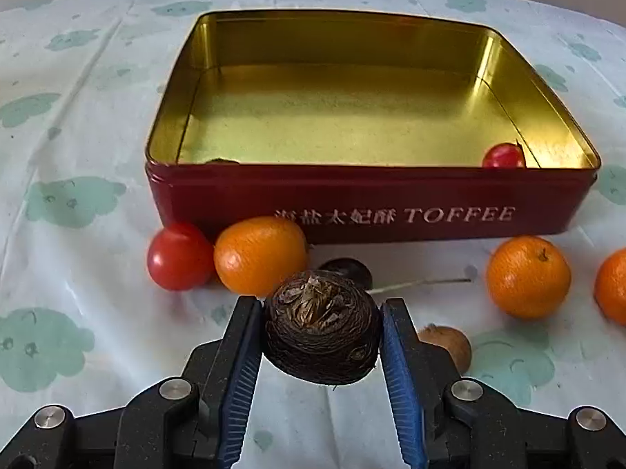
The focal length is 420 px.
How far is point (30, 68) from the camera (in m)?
0.33
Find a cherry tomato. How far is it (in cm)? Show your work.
Pixel: (180, 256)
Edge pixels: (178, 223), (181, 290)
Size in pixels = √((181 − 178)² + (290 − 223)²) = 67 px
True size ≈ 2.9 cm
Distance from the camera = focal length × true size ÷ size in pixels = 420 × 2.9 ÷ 67 = 18.2 cm
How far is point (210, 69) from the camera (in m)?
0.32
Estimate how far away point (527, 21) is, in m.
0.47
